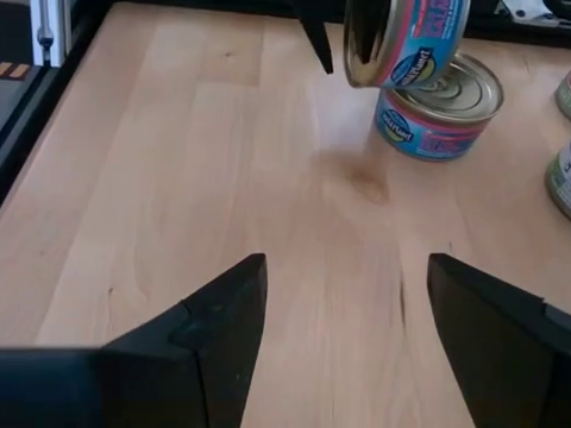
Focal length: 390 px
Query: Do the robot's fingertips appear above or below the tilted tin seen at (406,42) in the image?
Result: below
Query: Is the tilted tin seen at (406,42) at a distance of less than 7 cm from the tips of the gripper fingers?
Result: nope
